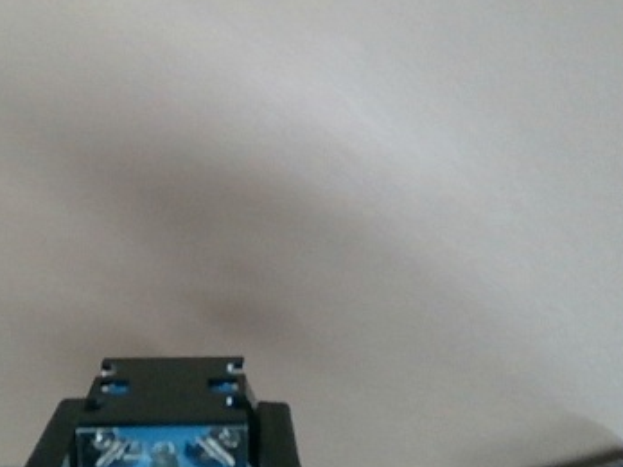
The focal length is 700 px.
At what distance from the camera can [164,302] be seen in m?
0.29

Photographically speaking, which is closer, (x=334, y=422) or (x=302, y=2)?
(x=302, y=2)

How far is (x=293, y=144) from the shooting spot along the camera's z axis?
0.28 m

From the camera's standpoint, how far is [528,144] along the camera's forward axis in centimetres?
28.8

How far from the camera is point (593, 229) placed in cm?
29.5

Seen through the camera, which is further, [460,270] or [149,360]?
[460,270]

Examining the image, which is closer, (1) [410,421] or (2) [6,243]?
(2) [6,243]

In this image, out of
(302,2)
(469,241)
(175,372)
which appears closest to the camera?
(175,372)

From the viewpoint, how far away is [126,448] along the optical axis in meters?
0.14

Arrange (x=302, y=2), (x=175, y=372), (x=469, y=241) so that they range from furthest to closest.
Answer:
1. (x=469, y=241)
2. (x=302, y=2)
3. (x=175, y=372)

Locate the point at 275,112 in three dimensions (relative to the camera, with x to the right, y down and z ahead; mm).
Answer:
(-15, -49, 278)

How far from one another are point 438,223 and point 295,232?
5.8 centimetres

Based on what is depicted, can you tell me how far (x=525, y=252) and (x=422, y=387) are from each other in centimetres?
6.9

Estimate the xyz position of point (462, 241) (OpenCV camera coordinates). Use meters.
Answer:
(0.060, 0.003, 0.292)

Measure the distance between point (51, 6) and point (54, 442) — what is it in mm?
194

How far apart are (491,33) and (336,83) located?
6.3 cm

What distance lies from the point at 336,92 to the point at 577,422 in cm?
16.9

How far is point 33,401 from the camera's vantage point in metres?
0.29

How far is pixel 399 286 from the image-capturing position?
11.55 inches

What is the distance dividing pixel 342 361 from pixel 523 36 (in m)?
0.15

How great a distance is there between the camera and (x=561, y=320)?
30.0 cm

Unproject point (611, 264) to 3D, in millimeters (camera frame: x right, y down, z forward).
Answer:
(120, 12, 298)

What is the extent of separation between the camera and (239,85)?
0.904 feet
